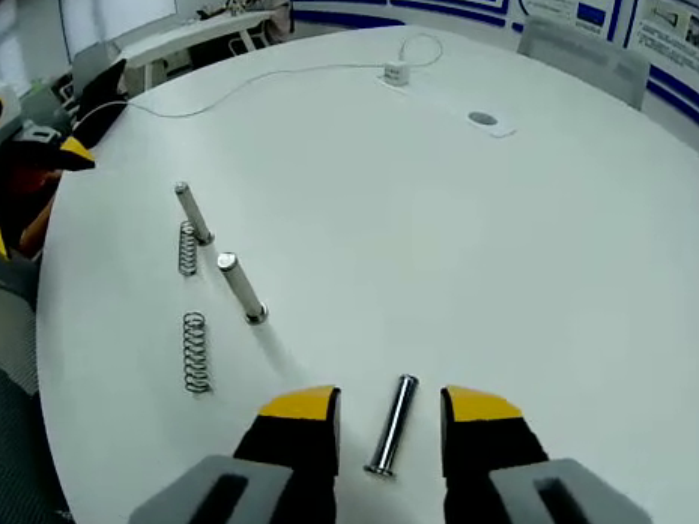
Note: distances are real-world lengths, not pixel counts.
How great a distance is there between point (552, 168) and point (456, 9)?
2.32 meters

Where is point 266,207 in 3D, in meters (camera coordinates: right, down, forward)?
(-0.074, -0.047, 0.272)

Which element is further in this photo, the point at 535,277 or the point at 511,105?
the point at 511,105

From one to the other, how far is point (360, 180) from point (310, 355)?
17.1cm

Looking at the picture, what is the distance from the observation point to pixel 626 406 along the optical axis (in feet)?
0.44

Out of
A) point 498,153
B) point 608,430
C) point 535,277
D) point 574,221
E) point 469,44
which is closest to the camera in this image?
point 608,430

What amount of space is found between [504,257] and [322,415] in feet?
0.62

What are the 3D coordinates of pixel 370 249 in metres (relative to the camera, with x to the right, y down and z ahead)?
(0.016, -0.009, 0.236)

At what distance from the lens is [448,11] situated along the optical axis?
1.77 m

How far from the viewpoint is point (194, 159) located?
33.9 cm

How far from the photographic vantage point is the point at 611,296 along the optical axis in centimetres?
19.0

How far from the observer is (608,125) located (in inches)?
15.73

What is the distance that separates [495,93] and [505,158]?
0.23 meters

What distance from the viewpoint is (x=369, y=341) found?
7.46 inches

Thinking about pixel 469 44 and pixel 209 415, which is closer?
pixel 209 415

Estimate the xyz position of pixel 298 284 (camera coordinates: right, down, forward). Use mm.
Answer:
(-36, 16, 219)

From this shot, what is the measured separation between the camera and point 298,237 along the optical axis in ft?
0.81

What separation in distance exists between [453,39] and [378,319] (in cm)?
93.5

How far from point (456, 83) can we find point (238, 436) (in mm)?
575

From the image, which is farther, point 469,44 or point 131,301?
point 469,44

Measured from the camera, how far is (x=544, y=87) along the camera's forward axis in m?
0.50

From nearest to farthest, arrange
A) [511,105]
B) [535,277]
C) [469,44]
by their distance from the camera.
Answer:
[535,277] → [511,105] → [469,44]

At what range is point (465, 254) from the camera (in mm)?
228
